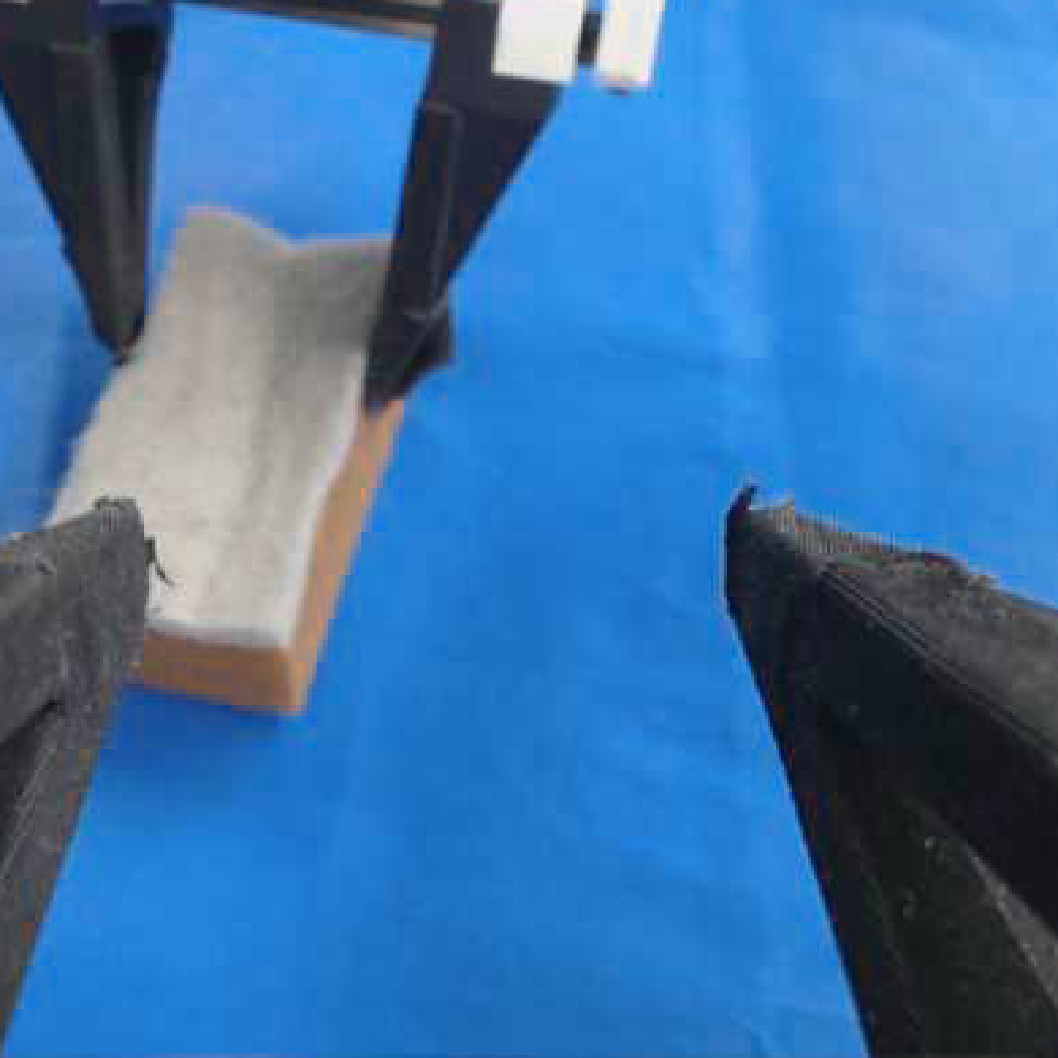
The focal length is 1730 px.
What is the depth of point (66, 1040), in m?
0.304
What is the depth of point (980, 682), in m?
0.109
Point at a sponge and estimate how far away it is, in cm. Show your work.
Location: (234, 427)
Opposite edges: (152, 685), (302, 246)
Size in pixels = sqrt((302 - 152)**2 + (685 - 246)**2) = 464 px
Real size ~ 9.9 cm
Distance from the camera = focal length * real size / size in pixels = 1730 * 9.9 / 464 = 36.9 cm
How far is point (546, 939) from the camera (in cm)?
32.0
